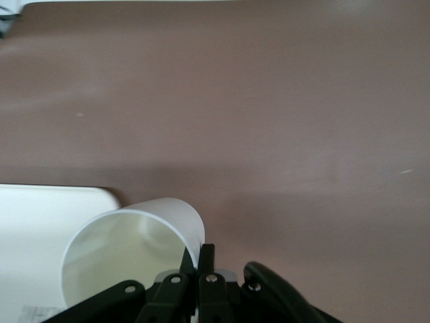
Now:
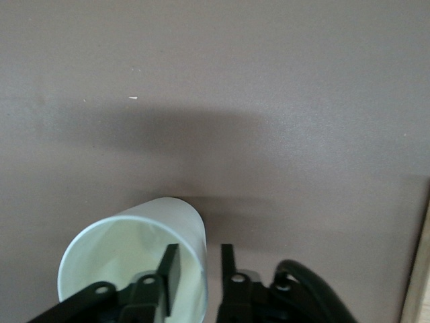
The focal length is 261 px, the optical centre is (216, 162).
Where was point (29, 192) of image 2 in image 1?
[330, 247]
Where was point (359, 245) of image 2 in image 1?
out of view
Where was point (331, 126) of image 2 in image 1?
out of view
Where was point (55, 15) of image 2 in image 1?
[345, 121]
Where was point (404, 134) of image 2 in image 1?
out of view
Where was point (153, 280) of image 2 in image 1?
on the gripper
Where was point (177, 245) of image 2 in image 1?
on the gripper
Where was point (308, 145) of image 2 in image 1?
out of view
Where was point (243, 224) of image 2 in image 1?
out of view
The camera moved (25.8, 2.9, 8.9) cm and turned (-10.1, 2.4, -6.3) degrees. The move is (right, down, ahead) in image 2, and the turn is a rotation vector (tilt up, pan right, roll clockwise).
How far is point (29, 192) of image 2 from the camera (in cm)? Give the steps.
Match in image 1: (330, 247)
Lens distortion: small
Without the rotation = (330, 247) rotated by (10.1, -2.4, 6.3) degrees = (306, 208)
Shift in x = 306 - 29 = 277 px
Pixels from centre = 306 - 216 = 90 px
Depth = (focal length * move right - pixels from centre * move ahead) / shift = (261 * 25.8 - 90 * 8.9) / 277 = (6733.8 - 801) / 277 = 5932.8 / 277 = 21.4 cm
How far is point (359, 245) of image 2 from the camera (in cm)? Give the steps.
Match in image 1: out of view, so can't triangulate
Depth by eye ~ 19.7 cm
